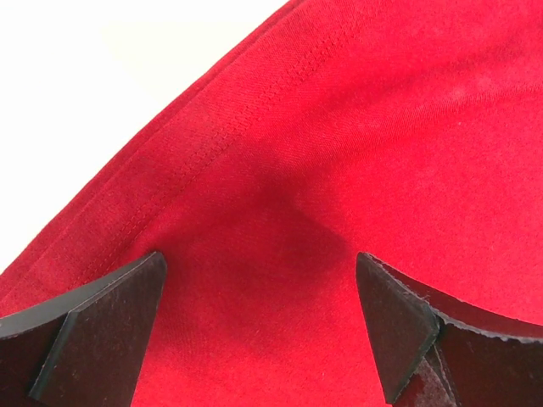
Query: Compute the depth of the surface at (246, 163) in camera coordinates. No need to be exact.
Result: Approximately 14 cm
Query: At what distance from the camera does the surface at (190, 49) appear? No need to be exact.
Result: Approximately 13 cm
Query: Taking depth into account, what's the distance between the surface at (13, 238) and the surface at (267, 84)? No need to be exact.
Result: Approximately 13 cm
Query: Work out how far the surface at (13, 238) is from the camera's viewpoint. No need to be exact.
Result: Approximately 14 cm
